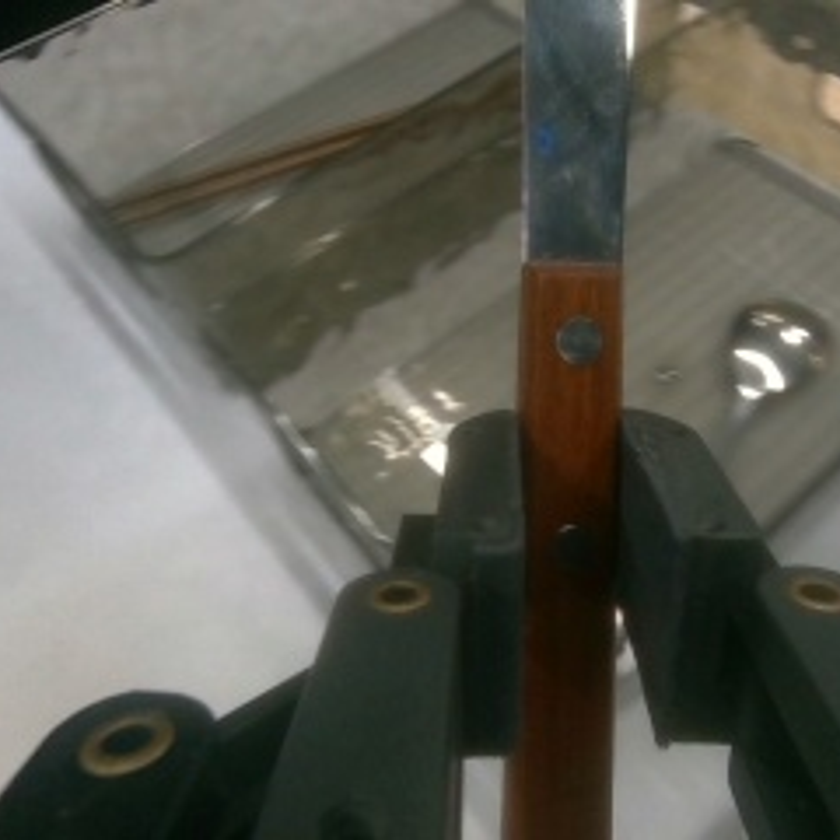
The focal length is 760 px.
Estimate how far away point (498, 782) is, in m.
0.22
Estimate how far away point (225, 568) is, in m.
0.26
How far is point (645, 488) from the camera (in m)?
0.08
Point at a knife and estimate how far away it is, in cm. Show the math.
Pixel: (558, 418)
Edge pixels: (521, 418), (619, 421)
Apparent size = sqrt((619 - 521)**2 + (421 - 418)**2) = 98 px
Actual size ~ 1.1 cm
Depth = focal length * actual size / apparent size = 760 * 1.1 / 98 = 8.5 cm
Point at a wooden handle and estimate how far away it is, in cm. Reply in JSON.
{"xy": [558, 771], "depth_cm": 8.8}
